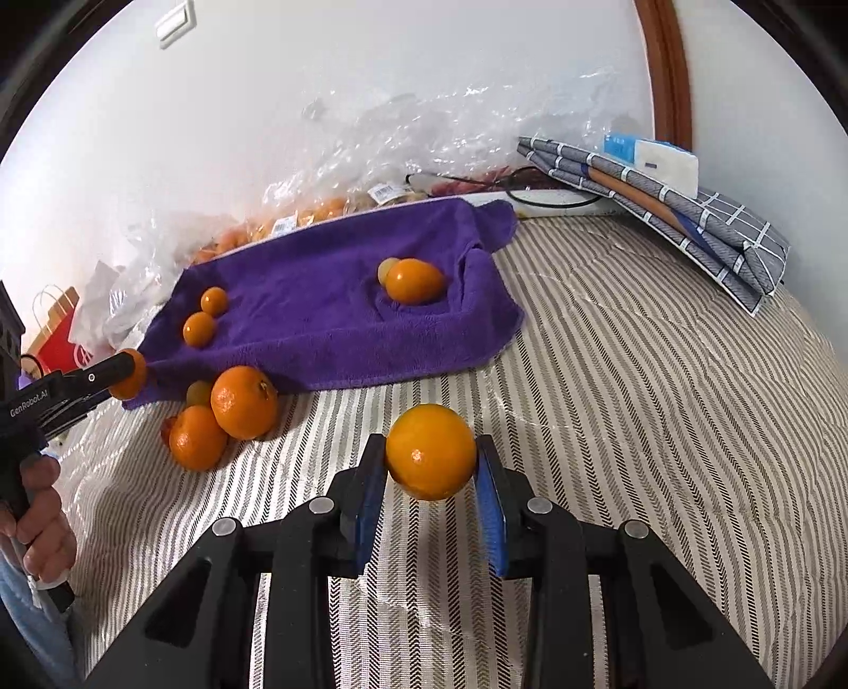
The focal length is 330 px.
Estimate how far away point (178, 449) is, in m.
0.145
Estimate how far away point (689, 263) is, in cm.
22.5
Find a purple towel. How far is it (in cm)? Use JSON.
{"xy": [310, 317], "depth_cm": 24.9}
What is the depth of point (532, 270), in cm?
24.8
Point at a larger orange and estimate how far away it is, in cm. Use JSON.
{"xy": [431, 450], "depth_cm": 9.7}
